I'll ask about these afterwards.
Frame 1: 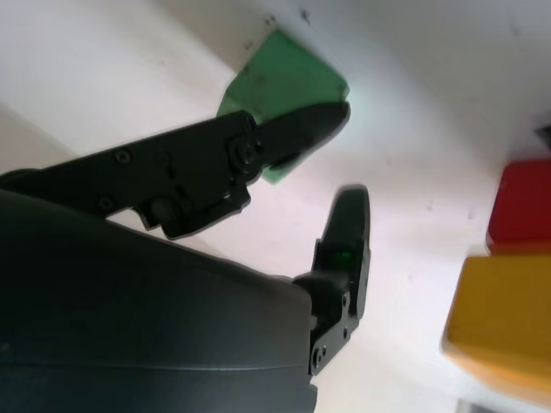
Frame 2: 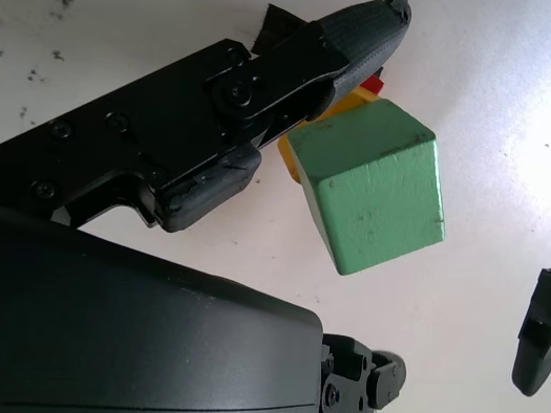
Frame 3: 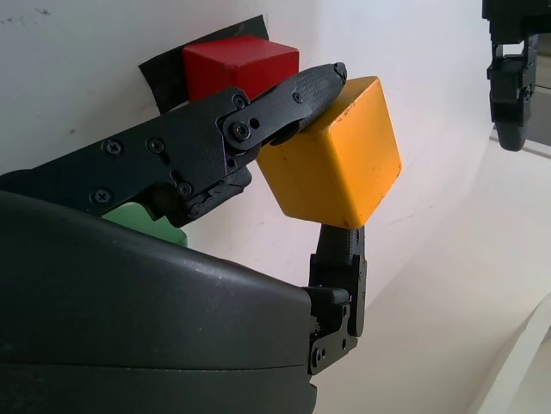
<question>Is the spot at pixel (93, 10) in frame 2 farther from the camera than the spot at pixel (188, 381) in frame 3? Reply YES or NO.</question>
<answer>YES.</answer>
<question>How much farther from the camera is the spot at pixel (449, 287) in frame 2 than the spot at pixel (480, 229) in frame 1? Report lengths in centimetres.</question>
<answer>18.3 centimeters.</answer>
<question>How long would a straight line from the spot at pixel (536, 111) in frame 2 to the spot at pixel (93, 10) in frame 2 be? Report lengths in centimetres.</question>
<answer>31.3 centimeters.</answer>
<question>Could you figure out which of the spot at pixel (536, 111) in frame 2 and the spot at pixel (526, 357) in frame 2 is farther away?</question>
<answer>The spot at pixel (536, 111) in frame 2.</answer>
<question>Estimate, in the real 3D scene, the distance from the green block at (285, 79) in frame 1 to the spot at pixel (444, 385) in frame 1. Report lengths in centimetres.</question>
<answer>82.5 centimeters.</answer>
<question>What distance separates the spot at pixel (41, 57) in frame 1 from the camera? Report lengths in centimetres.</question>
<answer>31.6 centimeters.</answer>
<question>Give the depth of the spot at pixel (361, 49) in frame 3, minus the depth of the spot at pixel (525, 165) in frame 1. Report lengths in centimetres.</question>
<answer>13.9 centimeters.</answer>
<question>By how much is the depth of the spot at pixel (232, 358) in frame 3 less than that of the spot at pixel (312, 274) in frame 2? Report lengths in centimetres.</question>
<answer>29.2 centimeters.</answer>
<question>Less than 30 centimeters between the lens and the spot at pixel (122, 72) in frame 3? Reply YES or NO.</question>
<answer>YES.</answer>
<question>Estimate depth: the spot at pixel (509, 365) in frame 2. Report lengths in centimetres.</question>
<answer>48.9 centimeters.</answer>
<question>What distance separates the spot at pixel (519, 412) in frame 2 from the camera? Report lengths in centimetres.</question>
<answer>55.6 centimeters.</answer>
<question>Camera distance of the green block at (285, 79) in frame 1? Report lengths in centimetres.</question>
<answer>16.2 centimeters.</answer>
